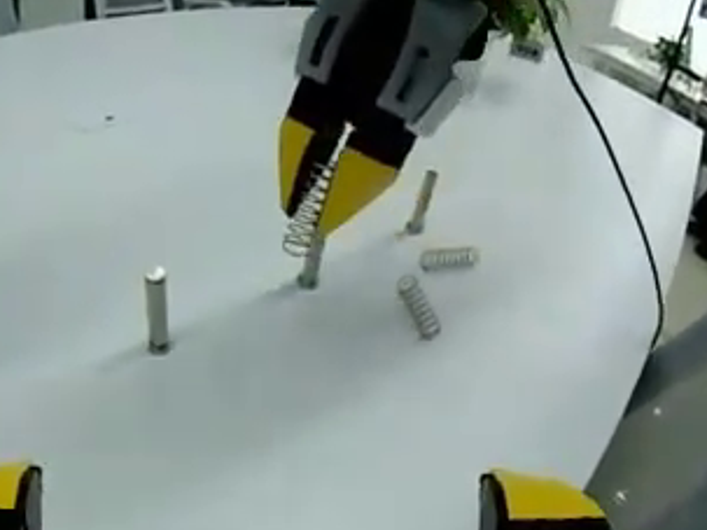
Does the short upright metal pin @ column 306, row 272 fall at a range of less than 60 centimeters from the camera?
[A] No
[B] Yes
[B]
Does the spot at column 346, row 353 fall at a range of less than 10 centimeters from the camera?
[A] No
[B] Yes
[A]
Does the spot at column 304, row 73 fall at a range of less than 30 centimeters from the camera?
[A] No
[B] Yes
[B]
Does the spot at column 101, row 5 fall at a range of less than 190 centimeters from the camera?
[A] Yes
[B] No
[B]
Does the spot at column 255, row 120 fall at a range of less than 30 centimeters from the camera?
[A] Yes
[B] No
[B]
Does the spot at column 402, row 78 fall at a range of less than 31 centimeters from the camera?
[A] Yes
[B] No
[A]
